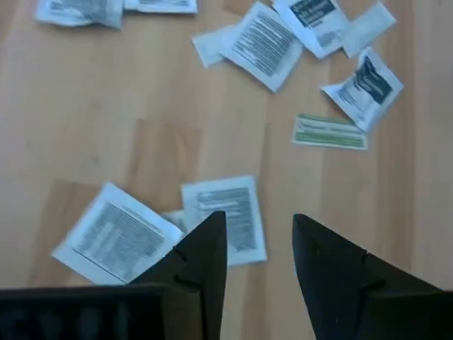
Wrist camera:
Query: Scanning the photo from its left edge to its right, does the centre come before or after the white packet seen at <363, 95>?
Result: before
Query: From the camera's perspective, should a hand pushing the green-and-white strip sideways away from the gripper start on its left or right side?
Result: left
